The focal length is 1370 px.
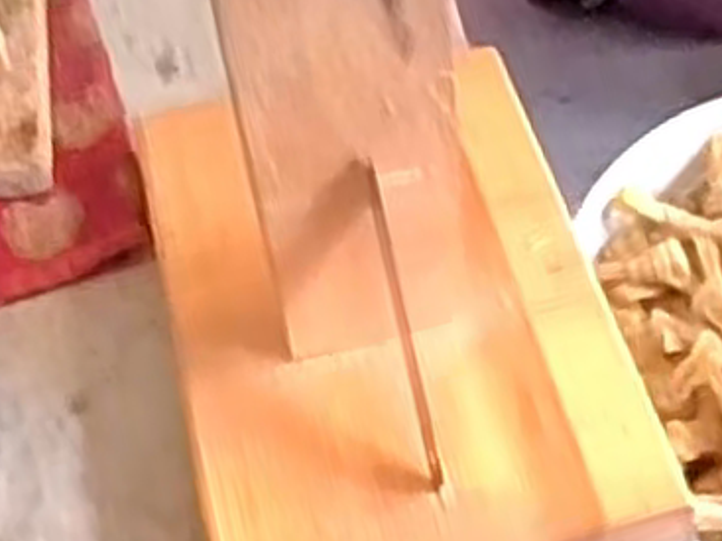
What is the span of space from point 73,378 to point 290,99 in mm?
167

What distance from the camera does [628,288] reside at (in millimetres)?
648

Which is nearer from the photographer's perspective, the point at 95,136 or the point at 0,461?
the point at 0,461

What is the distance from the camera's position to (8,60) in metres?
0.546

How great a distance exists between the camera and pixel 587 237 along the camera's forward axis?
2.200 feet

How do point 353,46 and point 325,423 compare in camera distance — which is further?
point 325,423

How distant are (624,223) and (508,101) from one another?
0.606ft

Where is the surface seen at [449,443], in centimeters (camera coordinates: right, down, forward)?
(2.7, 5.3, 42.1)

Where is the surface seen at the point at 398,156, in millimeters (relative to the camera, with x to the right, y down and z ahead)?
(11, -32, 382)

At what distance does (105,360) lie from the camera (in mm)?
479

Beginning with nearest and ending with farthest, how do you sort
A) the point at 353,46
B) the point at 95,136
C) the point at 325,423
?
the point at 353,46, the point at 325,423, the point at 95,136

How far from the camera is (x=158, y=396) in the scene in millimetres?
469

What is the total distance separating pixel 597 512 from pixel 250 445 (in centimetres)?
10.7

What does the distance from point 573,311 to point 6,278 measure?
8.04 inches

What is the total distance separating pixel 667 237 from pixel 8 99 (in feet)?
1.013

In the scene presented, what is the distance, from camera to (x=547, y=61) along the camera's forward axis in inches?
48.31

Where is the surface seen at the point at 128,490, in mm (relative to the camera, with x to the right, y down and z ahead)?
(-73, 70, 447)

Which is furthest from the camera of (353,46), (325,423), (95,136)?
(95,136)

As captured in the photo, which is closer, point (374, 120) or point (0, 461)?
point (374, 120)

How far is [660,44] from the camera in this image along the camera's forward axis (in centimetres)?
119.7

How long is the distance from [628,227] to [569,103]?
584 mm

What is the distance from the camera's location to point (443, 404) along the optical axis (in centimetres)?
43.0

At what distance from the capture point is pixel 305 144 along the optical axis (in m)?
0.370
